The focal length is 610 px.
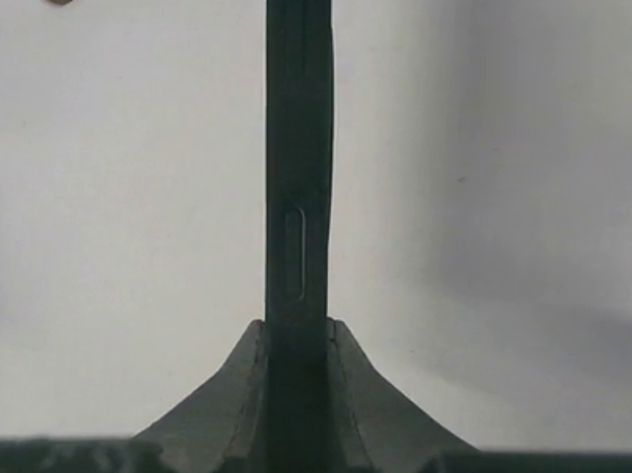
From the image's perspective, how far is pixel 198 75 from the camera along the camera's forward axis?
13.80 inches

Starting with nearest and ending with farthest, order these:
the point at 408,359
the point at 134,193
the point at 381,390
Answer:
the point at 381,390 → the point at 408,359 → the point at 134,193

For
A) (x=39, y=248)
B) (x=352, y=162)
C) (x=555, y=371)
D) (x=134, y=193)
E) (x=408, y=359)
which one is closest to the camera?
(x=555, y=371)

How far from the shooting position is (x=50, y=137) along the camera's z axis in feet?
1.503

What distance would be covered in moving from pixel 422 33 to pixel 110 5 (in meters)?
0.254

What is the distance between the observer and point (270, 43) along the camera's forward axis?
11.1cm

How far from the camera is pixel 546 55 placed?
0.734 feet

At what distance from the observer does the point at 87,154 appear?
0.423 m

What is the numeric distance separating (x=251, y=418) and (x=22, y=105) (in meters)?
0.485

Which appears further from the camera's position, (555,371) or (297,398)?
(555,371)

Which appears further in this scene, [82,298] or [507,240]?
[82,298]

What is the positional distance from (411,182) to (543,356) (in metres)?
0.086

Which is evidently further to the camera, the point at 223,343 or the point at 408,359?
the point at 223,343

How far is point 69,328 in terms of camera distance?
0.419 metres

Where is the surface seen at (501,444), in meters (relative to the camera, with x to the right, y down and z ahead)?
(0.068, 0.076, 0.222)

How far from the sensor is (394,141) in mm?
262

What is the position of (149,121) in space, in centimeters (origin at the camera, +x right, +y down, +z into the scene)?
(-10.3, -7.1, 37.8)

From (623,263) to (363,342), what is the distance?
10.8cm

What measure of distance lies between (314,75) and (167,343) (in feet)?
0.884

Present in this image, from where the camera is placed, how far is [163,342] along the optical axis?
0.351 meters

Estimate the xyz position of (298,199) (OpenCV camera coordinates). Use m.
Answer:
(-0.003, -0.007, 0.112)

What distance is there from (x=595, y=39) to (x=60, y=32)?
0.390m

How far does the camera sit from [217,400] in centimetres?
9.3
